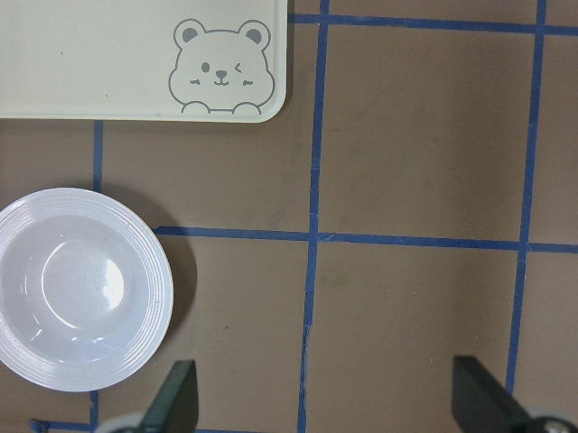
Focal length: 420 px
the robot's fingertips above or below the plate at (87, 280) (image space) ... Below.
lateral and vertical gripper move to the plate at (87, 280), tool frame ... Left: 24.6 centimetres and down: 4.4 centimetres.
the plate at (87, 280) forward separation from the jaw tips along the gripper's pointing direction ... 31.4 centimetres.
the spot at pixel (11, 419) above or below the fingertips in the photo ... Below.
